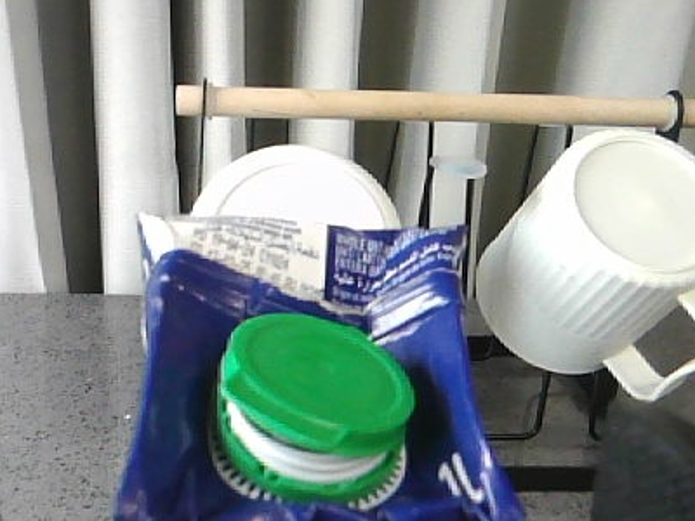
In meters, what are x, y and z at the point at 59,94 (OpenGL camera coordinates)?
(-0.184, 0.106, -0.540)

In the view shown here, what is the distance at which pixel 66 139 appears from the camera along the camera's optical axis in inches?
21.74

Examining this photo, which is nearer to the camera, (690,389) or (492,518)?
(492,518)

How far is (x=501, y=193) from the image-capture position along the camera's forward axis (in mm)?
608

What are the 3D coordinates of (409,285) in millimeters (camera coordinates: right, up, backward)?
(11, -5, -160)

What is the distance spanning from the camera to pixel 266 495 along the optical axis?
12.8cm

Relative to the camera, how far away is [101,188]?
21.80 inches

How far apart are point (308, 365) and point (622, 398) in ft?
1.219

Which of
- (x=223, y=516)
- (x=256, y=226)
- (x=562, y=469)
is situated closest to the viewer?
(x=223, y=516)

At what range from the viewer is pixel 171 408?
13.1 cm

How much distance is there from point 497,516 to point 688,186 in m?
0.269

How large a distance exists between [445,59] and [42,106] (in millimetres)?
252

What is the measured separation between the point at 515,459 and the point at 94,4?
1.141 ft

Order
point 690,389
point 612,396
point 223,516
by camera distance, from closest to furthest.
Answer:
point 223,516 < point 612,396 < point 690,389

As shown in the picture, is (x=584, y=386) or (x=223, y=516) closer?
(x=223, y=516)

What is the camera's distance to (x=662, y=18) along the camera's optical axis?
52.7cm

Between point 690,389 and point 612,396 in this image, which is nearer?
point 612,396

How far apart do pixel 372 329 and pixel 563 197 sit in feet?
0.717

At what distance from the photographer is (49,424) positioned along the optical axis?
0.437 m

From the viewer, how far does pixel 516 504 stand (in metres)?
0.124

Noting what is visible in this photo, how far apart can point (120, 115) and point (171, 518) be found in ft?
1.430

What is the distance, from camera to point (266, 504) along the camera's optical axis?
0.125 m

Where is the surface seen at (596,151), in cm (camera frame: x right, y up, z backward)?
(10.3, 4.5, -36.3)
